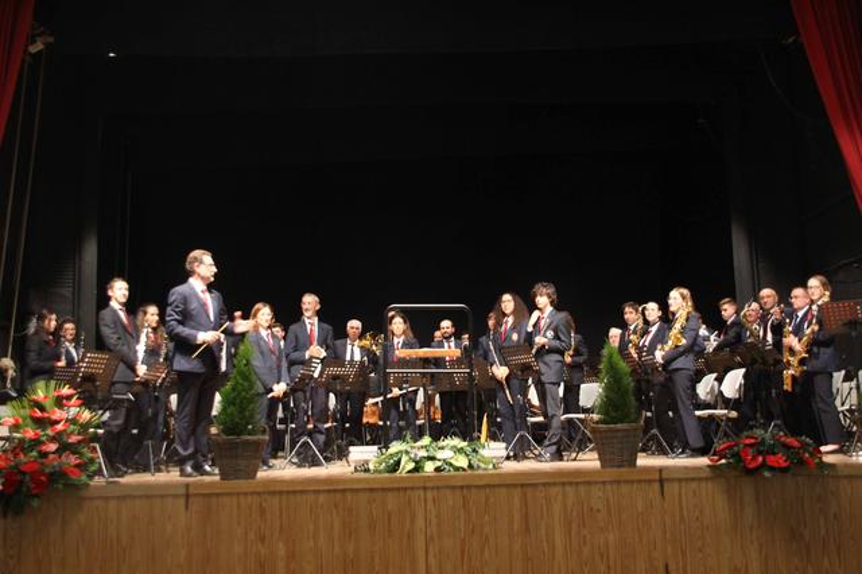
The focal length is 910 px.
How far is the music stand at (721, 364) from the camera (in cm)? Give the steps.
Edge pixels: (703, 362), (740, 363)
Actual span: about 36.1 cm
Span in pixels = sqrt((740 - 703)^2 + (363 - 362)^2) = 37 px
Depth = focal length * actual span / span in pixels = 910 * 36.1 / 37 = 887.9 cm
